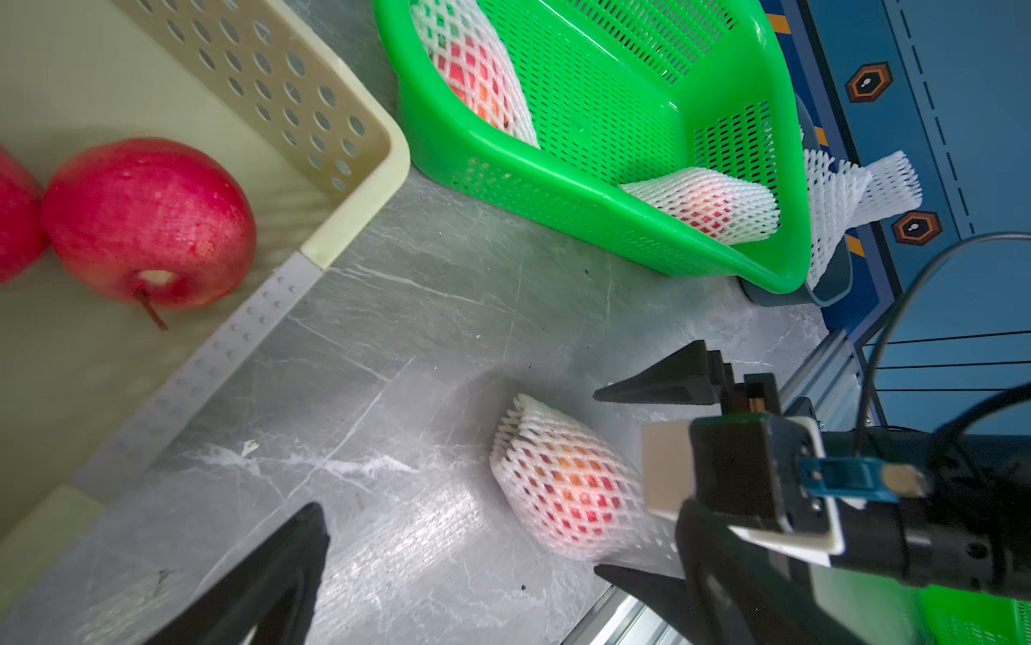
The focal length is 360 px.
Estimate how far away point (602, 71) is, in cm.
35.6
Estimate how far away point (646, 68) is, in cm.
37.8
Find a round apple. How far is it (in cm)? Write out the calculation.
Position in the image: (148, 220)
Endpoints: (135, 300), (165, 139)
Size in the image = sqrt((165 - 135)^2 + (300 - 139)^2) = 164 px
Real size ≈ 5.9 cm
Depth = focal length * real size / size in the image = 360 * 5.9 / 164 = 13.0 cm
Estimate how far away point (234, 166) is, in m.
0.186
